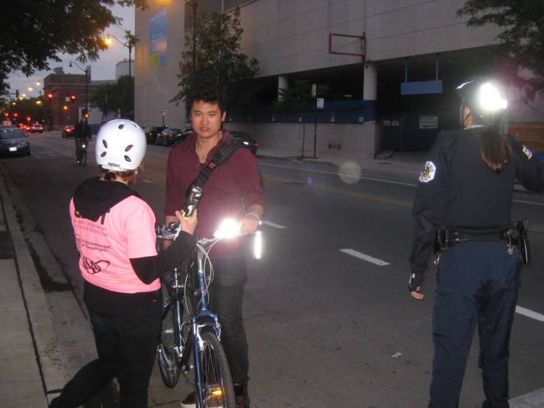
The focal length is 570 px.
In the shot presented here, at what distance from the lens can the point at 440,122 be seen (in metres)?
35.7

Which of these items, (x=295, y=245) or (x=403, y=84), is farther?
(x=403, y=84)

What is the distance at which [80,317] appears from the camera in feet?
18.2

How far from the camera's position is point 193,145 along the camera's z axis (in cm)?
361

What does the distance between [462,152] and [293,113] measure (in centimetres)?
3115

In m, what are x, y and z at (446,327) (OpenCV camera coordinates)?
(0.90, 0.64, 2.93)

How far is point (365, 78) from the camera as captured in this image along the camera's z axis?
32.0m

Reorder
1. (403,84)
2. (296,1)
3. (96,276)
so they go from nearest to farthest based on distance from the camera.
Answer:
(96,276)
(403,84)
(296,1)

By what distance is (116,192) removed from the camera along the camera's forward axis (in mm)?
2605

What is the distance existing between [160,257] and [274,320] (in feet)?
9.95

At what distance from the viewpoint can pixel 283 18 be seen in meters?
38.4

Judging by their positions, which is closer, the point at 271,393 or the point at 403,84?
the point at 271,393

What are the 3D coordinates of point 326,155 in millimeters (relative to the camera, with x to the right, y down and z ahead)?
(3291, -2923, 34188)

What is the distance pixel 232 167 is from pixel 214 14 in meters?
39.2

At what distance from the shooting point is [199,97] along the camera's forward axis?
11.4 ft

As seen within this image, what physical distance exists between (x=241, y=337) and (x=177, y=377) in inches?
28.8

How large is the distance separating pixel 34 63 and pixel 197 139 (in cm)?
1900

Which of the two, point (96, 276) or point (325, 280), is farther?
point (325, 280)

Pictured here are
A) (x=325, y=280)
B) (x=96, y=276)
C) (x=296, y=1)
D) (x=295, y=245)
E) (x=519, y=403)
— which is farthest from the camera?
(x=296, y=1)

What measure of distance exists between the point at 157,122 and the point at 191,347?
6001cm

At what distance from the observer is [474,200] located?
9.57 ft

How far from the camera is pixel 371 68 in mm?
31922

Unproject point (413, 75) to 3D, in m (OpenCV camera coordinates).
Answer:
(9.27, -8.41, 37.31)
